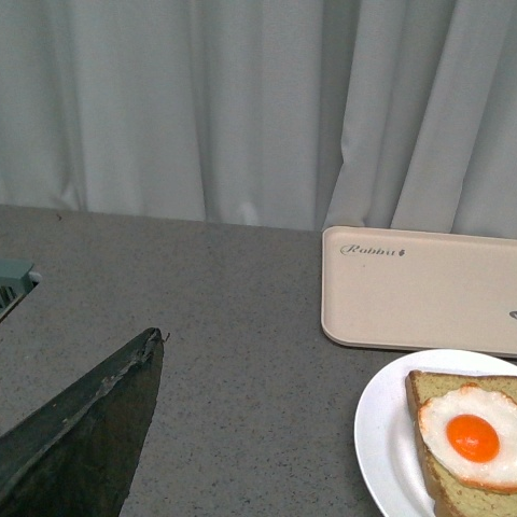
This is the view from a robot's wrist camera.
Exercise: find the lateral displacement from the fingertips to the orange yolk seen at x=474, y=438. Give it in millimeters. 137 millimeters right
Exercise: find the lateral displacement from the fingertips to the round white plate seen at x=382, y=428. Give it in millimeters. 65 millimeters right
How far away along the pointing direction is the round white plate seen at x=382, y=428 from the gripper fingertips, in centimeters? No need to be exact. Around 18 centimeters
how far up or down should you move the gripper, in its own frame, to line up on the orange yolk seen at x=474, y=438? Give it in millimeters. 236 millimeters down
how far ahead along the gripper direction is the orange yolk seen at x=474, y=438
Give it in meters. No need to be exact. Around 0.16 meters
